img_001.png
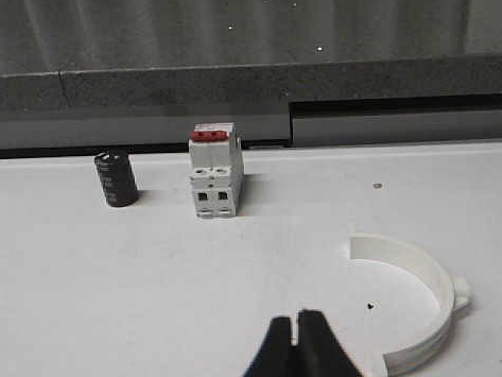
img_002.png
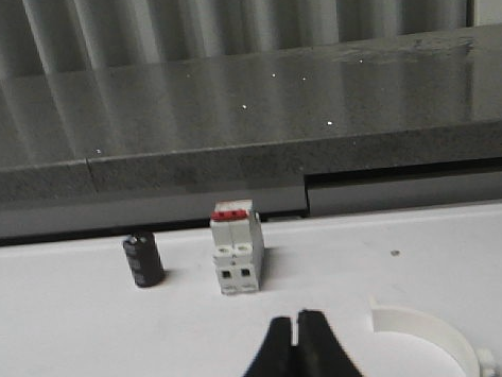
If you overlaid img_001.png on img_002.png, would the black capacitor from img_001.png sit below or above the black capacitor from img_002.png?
above
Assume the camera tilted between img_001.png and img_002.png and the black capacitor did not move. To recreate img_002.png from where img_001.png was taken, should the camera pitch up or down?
up
